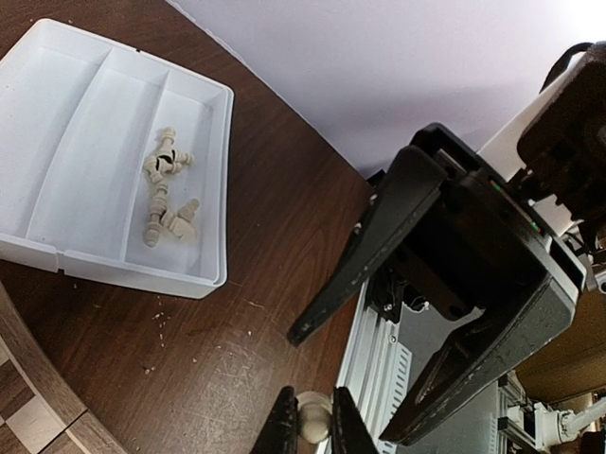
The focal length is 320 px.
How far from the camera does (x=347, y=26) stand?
1.551 ft

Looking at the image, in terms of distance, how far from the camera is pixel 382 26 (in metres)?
0.457

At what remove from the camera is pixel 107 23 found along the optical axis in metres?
0.329

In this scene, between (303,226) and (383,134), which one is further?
(383,134)

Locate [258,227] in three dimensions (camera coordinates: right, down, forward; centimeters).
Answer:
(-6.2, -1.0, 36.6)

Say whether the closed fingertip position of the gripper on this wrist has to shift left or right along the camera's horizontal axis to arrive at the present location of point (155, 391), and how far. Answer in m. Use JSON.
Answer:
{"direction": "left", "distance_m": 0.126}

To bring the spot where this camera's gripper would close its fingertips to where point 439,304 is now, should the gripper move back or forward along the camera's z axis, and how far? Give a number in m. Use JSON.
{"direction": "forward", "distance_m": 0.054}

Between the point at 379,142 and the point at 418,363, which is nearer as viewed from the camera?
the point at 418,363

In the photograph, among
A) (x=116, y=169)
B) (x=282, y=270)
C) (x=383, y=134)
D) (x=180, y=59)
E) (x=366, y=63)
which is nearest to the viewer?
(x=116, y=169)

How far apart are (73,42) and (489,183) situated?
0.431 metres

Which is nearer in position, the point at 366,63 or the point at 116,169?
the point at 116,169

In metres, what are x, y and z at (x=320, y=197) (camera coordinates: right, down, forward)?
(0.013, -0.058, 0.472)

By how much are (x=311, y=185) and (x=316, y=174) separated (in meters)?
0.031

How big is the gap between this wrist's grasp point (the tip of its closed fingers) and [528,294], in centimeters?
8.4

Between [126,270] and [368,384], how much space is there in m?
0.306

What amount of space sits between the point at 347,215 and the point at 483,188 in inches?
15.46

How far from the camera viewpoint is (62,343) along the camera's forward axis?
180 millimetres

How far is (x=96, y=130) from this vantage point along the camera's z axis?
26.6 cm

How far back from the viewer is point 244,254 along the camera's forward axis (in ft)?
1.100

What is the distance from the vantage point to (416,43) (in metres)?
0.460

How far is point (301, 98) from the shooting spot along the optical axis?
587mm

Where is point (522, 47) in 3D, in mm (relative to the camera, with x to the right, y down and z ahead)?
(360, -322, 398)

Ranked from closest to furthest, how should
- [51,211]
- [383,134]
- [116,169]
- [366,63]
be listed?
[51,211] → [116,169] → [366,63] → [383,134]

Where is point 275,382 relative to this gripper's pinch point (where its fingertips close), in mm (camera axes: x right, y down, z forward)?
(-37, 91, 196)

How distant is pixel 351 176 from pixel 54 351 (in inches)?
19.96

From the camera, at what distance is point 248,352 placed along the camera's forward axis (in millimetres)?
287

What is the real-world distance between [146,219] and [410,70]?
0.485 m
